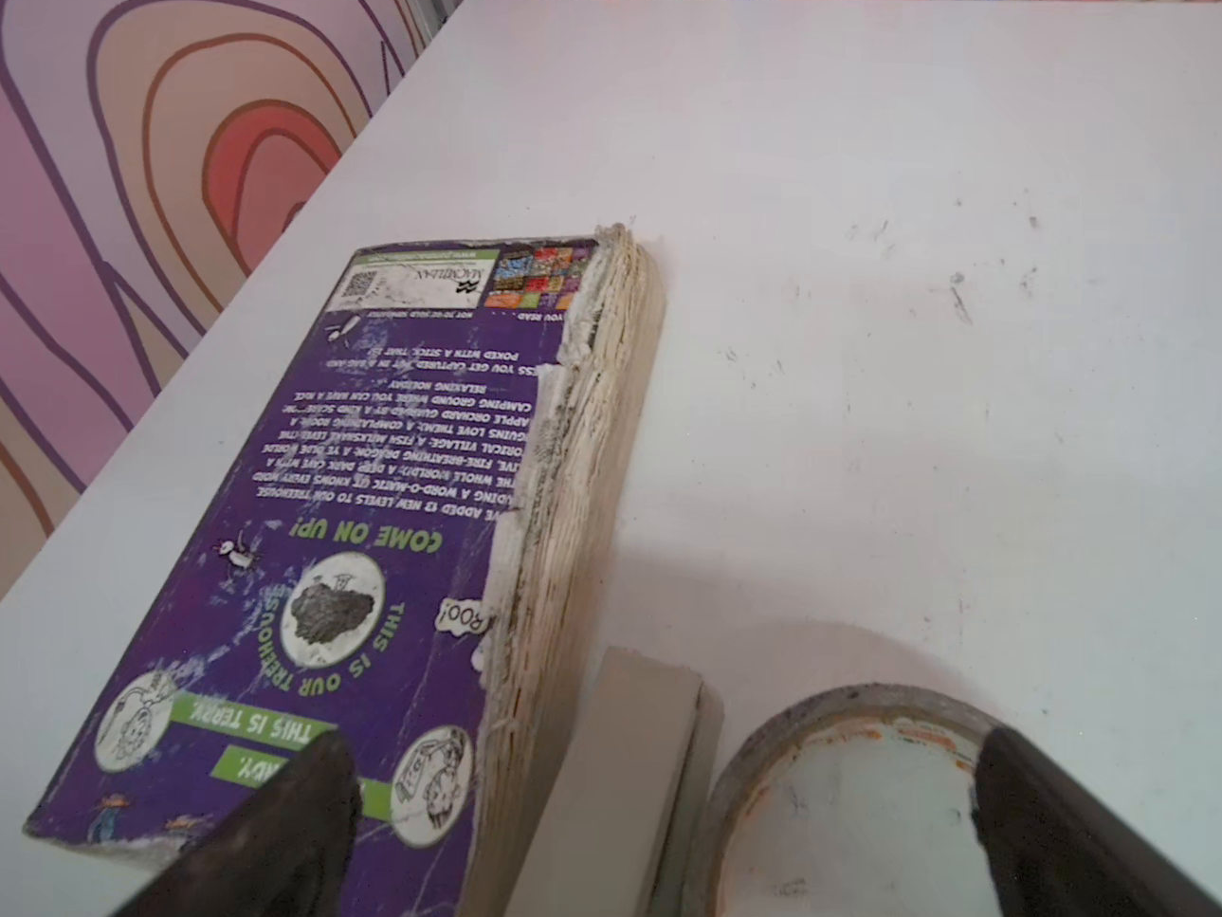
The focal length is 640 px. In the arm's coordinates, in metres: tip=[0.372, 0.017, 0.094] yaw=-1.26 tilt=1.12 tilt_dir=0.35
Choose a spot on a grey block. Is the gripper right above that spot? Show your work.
Grey block: at (615, 796)
Where the gripper would land: (682, 822)
Gap right in the picture ≈ -0.014 m
Gap up in the picture ≈ 0.003 m
Picture right, in the arm's axes = (cos(yaw), sin(yaw)) = (cos(-1.26), sin(-1.26)) = (0.306, -0.952)
Picture up, in the arm's axes = (-sin(yaw), cos(yaw)) = (0.952, 0.306)
Move = gap right · picture right + gap up · picture up = -0.014 · (0.306, -0.952) + 0.003 · (0.952, 0.306) = (-0.001, 0.014) m
Goal = tip + move = (0.372, 0.017) + (-0.001, 0.014) = (0.371, 0.031) m
Distance to move = √((-0.001)² + 0.014²) = 0.014 m
Lined up (within 0.02 m)? 0.014 < 0.02, so yes
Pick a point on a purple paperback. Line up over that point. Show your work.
Purple paperback: at (359, 559)
Where the gripper would land: (682, 822)
Gap right in the picture ≈ -0.090 m
Gap up in the picture ≈ 0.063 m
Picture right, in the arm's axes = (cos(yaw), sin(yaw)) = (cos(-1.26), sin(-1.26)) = (0.306, -0.952)
Picture up, in the arm's axes = (-sin(yaw), cos(yaw)) = (0.952, 0.306)
Move = gap right · picture right + gap up · picture up = -0.090 · (0.306, -0.952) + 0.063 · (0.952, 0.306) = (0.032, 0.105) m
Goal = tip + move = (0.372, 0.017) + (0.032, 0.105) = (0.404, 0.122) m
Distance to move = √(0.032² + 0.105²) = 0.110 m
Lined up before moving (within 0.02 m)? 0.110 ≥ 0.02, so no
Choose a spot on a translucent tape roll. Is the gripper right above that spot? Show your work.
Translucent tape roll: at (833, 701)
Where the gripper would land: (682, 822)
Gap right in the picture ≈ 0.035 m
Gap up in the picture ≈ 0.022 m
Picture right, in the arm's axes = (cos(yaw), sin(yaw)) = (cos(-1.26), sin(-1.26)) = (0.306, -0.952)
Picture up, in the arm's axes = (-sin(yaw), cos(yaw)) = (0.952, 0.306)
Move = gap right · picture right + gap up · picture up = 0.035 · (0.306, -0.952) + 0.022 · (0.952, 0.306) = (0.032, -0.027) m
Goal = tip + move = (0.372, 0.017) + (0.032, -0.027) = (0.404, -0.010) m
Distance to move = √(0.032² + (-0.027)²) = 0.042 m
Lined up (within 0.02 m)? 0.042 ≥ 0.02, so no
